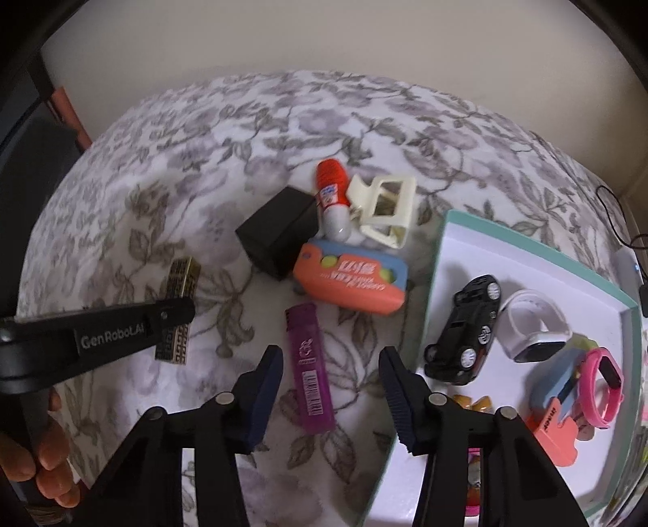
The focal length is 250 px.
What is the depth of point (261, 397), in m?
0.082
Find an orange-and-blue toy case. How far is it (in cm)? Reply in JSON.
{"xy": [352, 280], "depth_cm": 14.6}
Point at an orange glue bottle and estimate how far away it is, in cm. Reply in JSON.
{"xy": [334, 195], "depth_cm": 17.5}
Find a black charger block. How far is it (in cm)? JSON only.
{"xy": [280, 231], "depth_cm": 14.2}
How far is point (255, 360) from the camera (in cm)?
15.2
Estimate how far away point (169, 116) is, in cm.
31.9
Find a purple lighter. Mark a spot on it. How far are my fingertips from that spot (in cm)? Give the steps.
Where the fingertips would meet: pixel (330, 354), depth ≈ 12.9 cm
Purple lighter: pixel (309, 365), depth ≈ 13.9 cm
Forward = object depth - fingertip depth = 13.9 - 12.9 = 1.0 cm
Right of the fingertips ≈ -1.2 cm
Down from the fingertips ≈ 1.0 cm
Distance = √(forward² + right² + down²) = √(1.0² + (-1.2)² + 1.0²) = 1.9 cm
